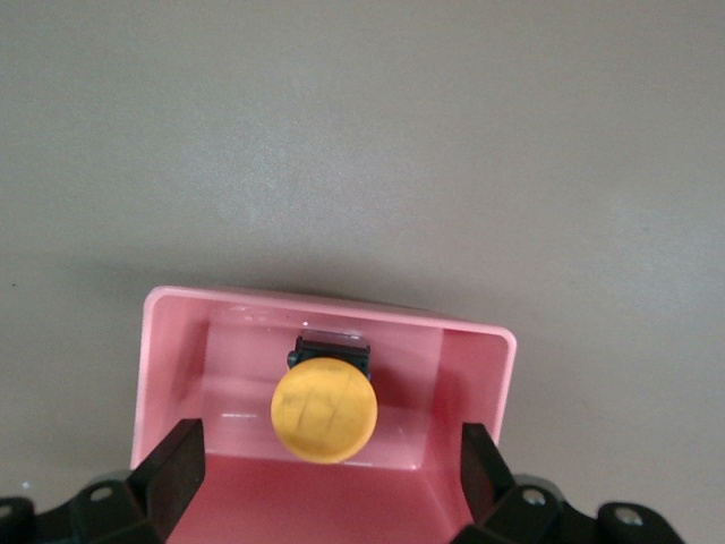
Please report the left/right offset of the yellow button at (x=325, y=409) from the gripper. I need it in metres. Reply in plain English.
0.004 metres to the left or so.
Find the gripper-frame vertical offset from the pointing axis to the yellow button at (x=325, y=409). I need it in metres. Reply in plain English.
I'd say 0.011 metres up.
